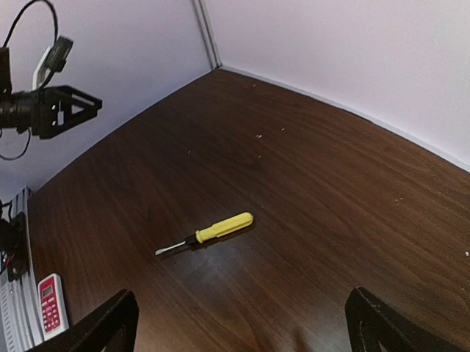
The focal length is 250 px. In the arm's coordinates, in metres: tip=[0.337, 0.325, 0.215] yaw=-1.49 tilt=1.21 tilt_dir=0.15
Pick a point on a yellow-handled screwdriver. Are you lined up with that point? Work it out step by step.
Yellow-handled screwdriver: pixel (228, 226)
Spot straight below the gripper: (277, 347)
Offset right in the picture: about -0.053 m
Offset up in the picture: about 0.162 m
Picture right, in the arm's axes = (cos(yaw), sin(yaw)) = (cos(-1.49), sin(-1.49)) = (0.081, -0.997)
Picture up, in the arm's axes = (-sin(yaw), cos(yaw)) = (0.997, 0.081)
Move = offset right * picture right + offset up * picture up = -0.053 * (0.081, -0.997) + 0.162 * (0.997, 0.081) = (0.157, 0.066) m
Goal = tip + move = (0.337, 0.325) + (0.157, 0.066) = (0.494, 0.391) m
Distance to move = sqrt(0.157^2 + 0.066^2) = 0.170 m
Lined up (within 0.02 m)? 0.170 >= 0.02, so no
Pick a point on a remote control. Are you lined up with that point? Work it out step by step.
Remote control: pixel (54, 324)
Spot straight below the gripper: (277, 347)
Offset right in the picture: about -0.329 m
Offset up in the picture: about -0.001 m
Picture right, in the arm's axes = (cos(yaw), sin(yaw)) = (cos(-1.49), sin(-1.49)) = (0.081, -0.997)
Picture up, in the arm's axes = (-sin(yaw), cos(yaw)) = (0.997, 0.081)
Move = offset right * picture right + offset up * picture up = -0.329 * (0.081, -0.997) + (-0.001) * (0.997, 0.081) = (-0.028, 0.328) m
Goal = tip + move = (0.337, 0.325) + (-0.028, 0.328) = (0.309, 0.653) m
Distance to move = sqrt((-0.028)^2 + 0.328^2) = 0.329 m
Lined up (within 0.02 m)? 0.329 >= 0.02, so no
